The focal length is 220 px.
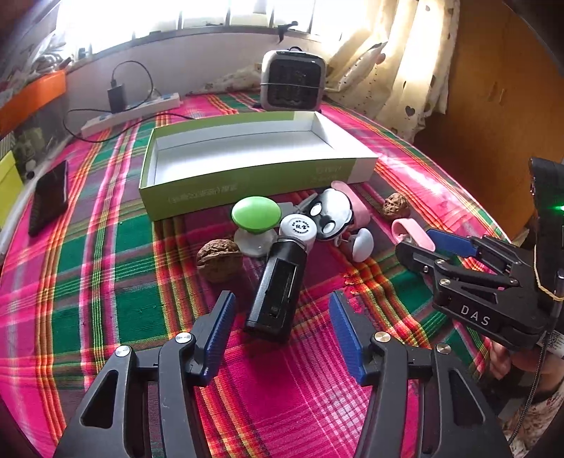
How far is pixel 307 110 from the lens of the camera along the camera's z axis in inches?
14.03

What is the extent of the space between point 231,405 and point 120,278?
0.116 m

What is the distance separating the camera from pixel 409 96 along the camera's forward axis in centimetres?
66.3

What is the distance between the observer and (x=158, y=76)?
1.321 feet

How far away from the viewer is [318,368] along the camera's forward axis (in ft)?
0.358

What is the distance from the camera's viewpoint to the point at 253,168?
0.167m

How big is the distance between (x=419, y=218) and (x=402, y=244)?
0.274ft

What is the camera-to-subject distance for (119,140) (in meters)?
0.270

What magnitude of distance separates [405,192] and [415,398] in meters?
0.232

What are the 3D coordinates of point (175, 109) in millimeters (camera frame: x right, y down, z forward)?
(-235, -289, 376)

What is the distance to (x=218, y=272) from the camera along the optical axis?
128mm

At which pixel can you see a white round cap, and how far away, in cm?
(299, 227), 15.4 cm

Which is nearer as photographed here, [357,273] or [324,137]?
[357,273]

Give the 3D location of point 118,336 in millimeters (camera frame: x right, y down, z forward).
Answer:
(-106, 63, 101)

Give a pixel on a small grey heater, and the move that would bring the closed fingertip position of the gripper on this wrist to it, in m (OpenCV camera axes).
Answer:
(293, 83), offset (0.021, -0.317, 0.188)

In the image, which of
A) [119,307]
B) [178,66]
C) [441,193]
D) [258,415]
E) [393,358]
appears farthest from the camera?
[178,66]

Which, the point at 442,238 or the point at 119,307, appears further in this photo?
the point at 442,238

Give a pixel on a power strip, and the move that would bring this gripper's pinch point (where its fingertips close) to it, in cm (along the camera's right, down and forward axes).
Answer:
(130, 113), offset (-33.2, -31.3, 20.1)

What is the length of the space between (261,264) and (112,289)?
0.115 m

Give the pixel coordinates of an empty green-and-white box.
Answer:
(247,166)

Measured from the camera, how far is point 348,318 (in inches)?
3.50

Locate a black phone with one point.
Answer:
[49,196]
